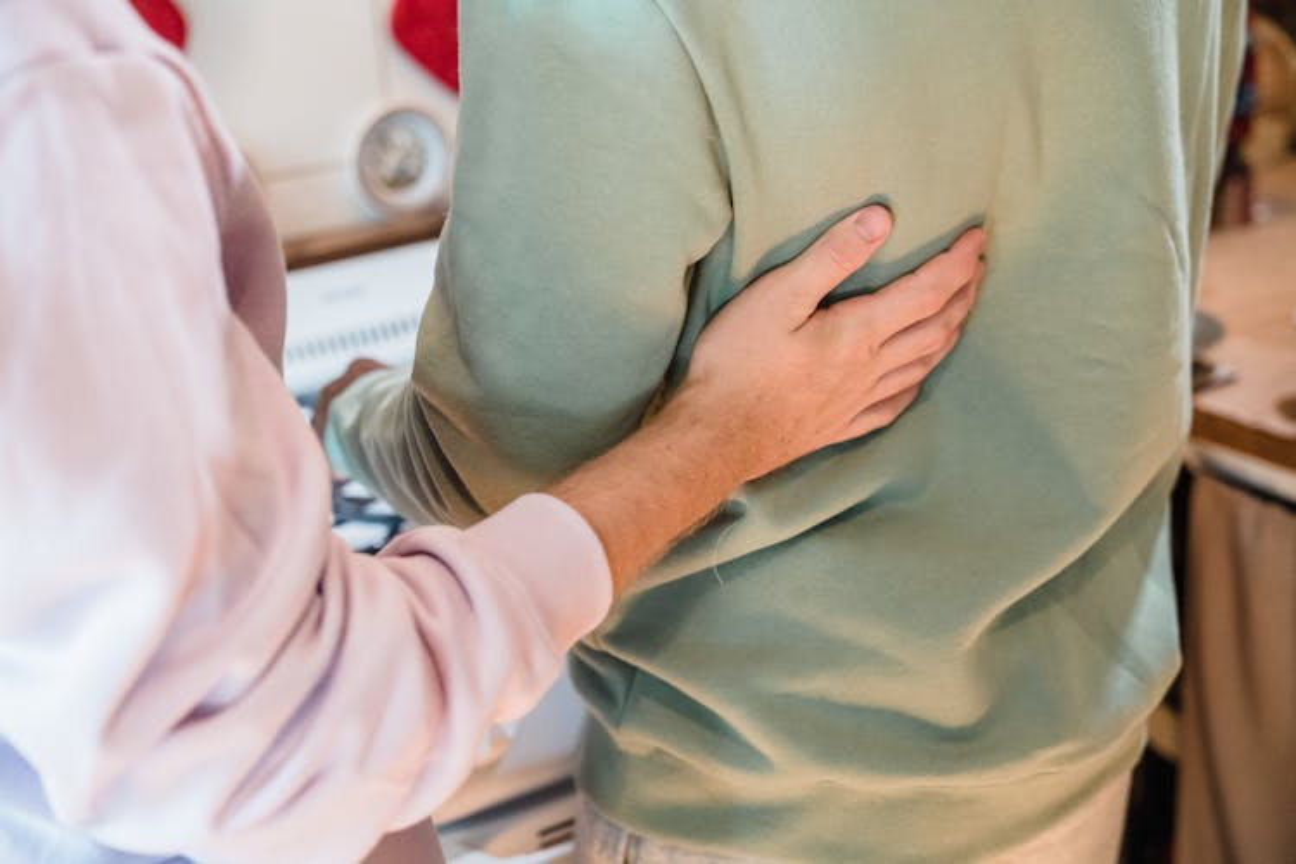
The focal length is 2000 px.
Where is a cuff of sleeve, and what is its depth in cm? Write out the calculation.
Pixel: (552, 564)
Opposite edges: (508, 505), (597, 626)
Apparent size = √((597 − 508)² + (626 − 505)²) = 150 px
Actual size ≈ 8.2 cm
Distance from the camera = focal length × actual size / apparent size = 2000 × 8.2 / 150 = 109.3 cm
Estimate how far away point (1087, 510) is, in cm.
137.3
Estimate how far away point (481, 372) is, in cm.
126.4
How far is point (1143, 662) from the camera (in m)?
1.492
